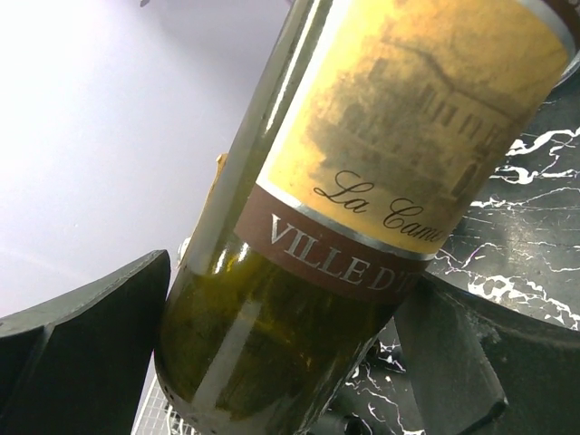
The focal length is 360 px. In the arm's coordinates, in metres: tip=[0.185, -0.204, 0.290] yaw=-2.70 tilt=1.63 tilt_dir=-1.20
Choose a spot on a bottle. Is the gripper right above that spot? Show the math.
Bottle: pixel (390, 104)
Where the gripper would land: (539, 408)
Error right in the picture ~ 0.077 m (measured in the arm's xy plane; from this camera angle, the point appears left of the landing spot)
Error up in the picture ~ -0.023 m (measured in the arm's xy plane; from this camera angle, the point appears above the landing spot)
Picture right, in the arm's axes = (cos(yaw), sin(yaw)) = (cos(-2.70), sin(-2.70)) = (-0.904, -0.427)
Picture up, in the arm's axes = (-sin(yaw), cos(yaw)) = (0.427, -0.904)
Move = error right * picture right + error up * picture up = 0.077 * (-0.904, -0.427) + (-0.023) * (0.427, -0.904) = (-0.079, -0.012) m
New position = tip + move = (0.185, -0.204) + (-0.079, -0.012) = (0.106, -0.216) m
Length of the move = sqrt((-0.079)**2 + (-0.012)**2) = 0.080 m
Lined up (within 0.02 m)? 0.080 >= 0.02, so no
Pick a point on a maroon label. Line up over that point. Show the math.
Maroon label: pixel (327, 258)
Where the gripper would land: (539, 408)
Error right in the picture ~ 0.046 m (measured in the arm's xy plane; from this camera angle, the point appears left of the landing spot)
Error up in the picture ~ -0.039 m (measured in the arm's xy plane; from this camera angle, the point appears above the landing spot)
Picture right, in the arm's axes = (cos(yaw), sin(yaw)) = (cos(-2.70), sin(-2.70)) = (-0.904, -0.427)
Picture up, in the arm's axes = (-sin(yaw), cos(yaw)) = (0.427, -0.904)
Move = error right * picture right + error up * picture up = 0.046 * (-0.904, -0.427) + (-0.039) * (0.427, -0.904) = (-0.058, 0.016) m
New position = tip + move = (0.185, -0.204) + (-0.058, 0.016) = (0.127, -0.188) m
Length of the move = sqrt((-0.058)**2 + 0.016**2) = 0.060 m
Lined up already (within 0.02 m)? 0.060 >= 0.02, so no
